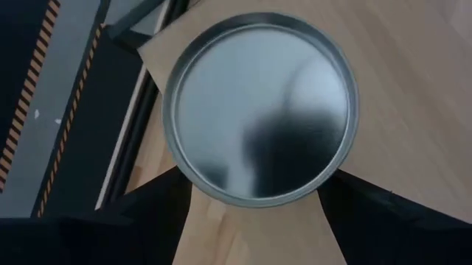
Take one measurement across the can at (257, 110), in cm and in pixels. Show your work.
Actual size ≈ 6.4 cm
Endpoints: (163, 110), (357, 110)
Size in the image = 357 − 163 = 194 px
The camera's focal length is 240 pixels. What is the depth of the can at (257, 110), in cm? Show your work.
Depth = focal length × actual size / size in the image = 240 × 6.4 / 194 = 7.9 cm
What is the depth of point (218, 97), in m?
0.082
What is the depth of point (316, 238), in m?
0.154
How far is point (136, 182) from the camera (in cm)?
34.2
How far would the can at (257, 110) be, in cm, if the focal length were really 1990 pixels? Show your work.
Depth = focal length × actual size / size in the image = 1990 × 6.4 / 194 = 65.6 cm
